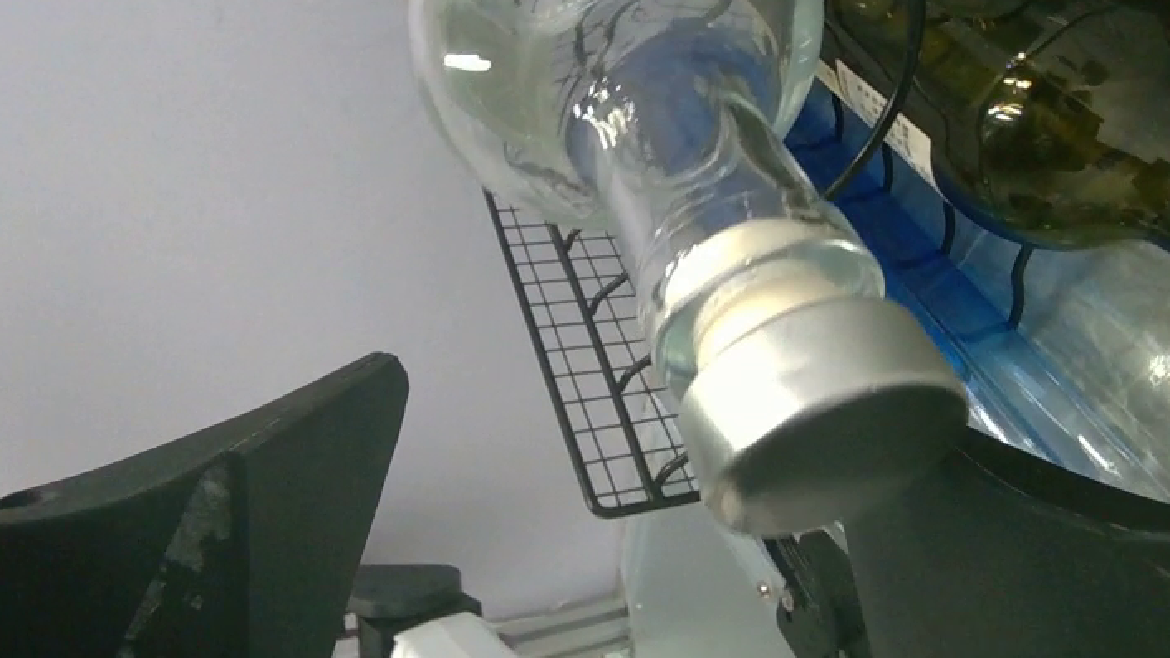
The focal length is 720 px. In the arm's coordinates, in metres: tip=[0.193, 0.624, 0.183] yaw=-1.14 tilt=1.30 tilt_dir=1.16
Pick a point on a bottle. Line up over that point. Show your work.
Bottle: pixel (1087, 130)
Going straight down, the gripper lands at: (1135, 324)
Error right in the picture ≈ 0.032 m (measured parallel to the ground, though from here the point appears left of the landing spot)
Error up in the picture ≈ 0.050 m
Picture right, in the arm's axes = (cos(yaw), sin(yaw)) = (cos(-1.14), sin(-1.14)) = (0.418, -0.909)
Picture up, in the arm's axes = (-sin(yaw), cos(yaw)) = (0.909, 0.418)
Move = error right × picture right + error up × picture up = 0.032 × (0.418, -0.909) + 0.050 × (0.909, 0.418) = (0.059, -0.008) m
Target = tip + move = (0.193, 0.624) + (0.059, -0.008) = (0.252, 0.616) m
Length of the move = √(0.059² + (-0.008)²) = 0.060 m
Lined up before moving (within 0.02 m)? 0.060 ≥ 0.02, so no
